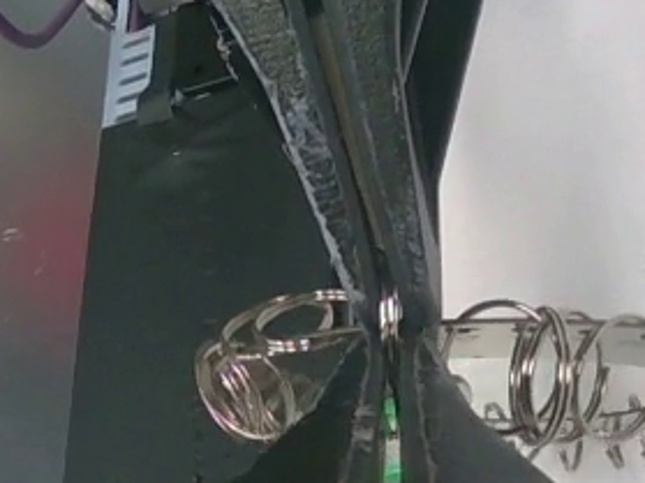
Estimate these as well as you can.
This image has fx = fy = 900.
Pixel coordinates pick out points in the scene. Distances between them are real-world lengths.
The segment joining the spot at column 373, row 458 and the spot at column 10, row 290 has a length of 15.4 inches.
From where the picture was taken, the spot at column 3, row 130 is about 19.9 inches away.
In this image, the depth of the spot at column 539, row 91 is roughly 14.3 inches.
In this image, the depth of the spot at column 542, row 273 is roughly 13.2 inches.
The direct distance between the spot at column 542, row 273 and the spot at column 539, row 91 works out to 3.1 inches.
